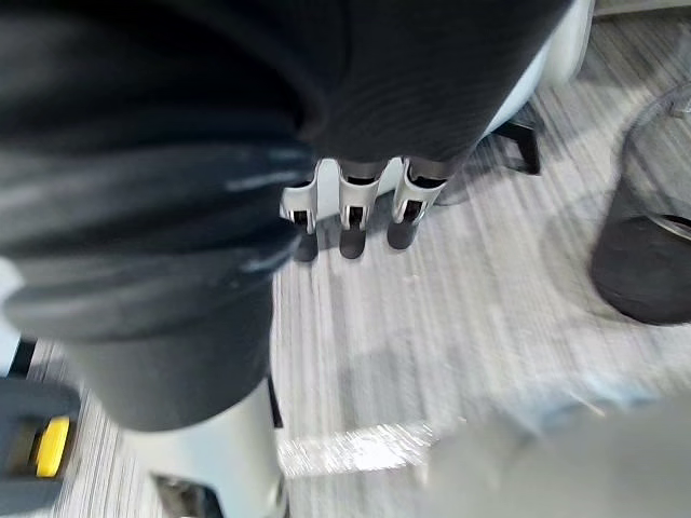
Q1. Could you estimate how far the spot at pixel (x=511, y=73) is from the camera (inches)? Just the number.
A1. 2.3

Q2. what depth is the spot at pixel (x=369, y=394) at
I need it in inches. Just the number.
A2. 23.0

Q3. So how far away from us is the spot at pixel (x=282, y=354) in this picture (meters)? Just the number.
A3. 0.712

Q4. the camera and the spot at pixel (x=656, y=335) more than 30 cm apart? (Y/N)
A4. Y

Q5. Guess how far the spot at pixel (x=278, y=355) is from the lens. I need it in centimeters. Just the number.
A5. 71.6

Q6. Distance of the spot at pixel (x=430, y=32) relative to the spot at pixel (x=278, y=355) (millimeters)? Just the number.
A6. 717

